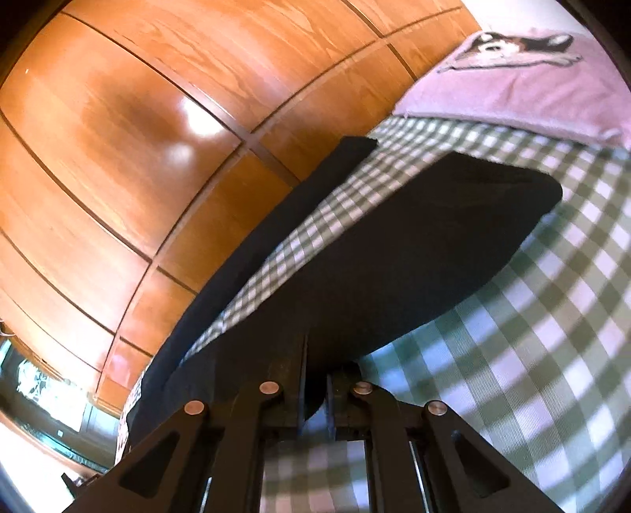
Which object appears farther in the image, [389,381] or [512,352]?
[389,381]

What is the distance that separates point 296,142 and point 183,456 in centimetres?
51.6

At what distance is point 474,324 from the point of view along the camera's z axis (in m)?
0.118

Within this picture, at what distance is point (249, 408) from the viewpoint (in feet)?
0.219

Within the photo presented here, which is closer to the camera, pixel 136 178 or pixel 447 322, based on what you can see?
pixel 447 322

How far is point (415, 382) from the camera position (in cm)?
12.5

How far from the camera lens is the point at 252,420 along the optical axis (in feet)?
0.202

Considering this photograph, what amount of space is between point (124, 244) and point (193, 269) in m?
0.212

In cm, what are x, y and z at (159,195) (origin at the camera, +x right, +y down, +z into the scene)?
(-34.7, -17.6, 44.9)

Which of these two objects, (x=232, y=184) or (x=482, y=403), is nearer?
(x=482, y=403)

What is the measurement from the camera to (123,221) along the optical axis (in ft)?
1.498

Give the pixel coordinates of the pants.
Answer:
[414,245]

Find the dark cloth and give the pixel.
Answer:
(276,237)

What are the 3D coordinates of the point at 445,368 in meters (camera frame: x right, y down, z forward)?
(0.075, 0.054, 0.116)

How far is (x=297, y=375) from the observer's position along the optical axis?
0.089 m

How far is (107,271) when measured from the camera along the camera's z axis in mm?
513

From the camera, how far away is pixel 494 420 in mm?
78

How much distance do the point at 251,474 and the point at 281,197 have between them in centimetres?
51.5

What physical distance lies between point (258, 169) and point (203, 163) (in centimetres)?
12.0
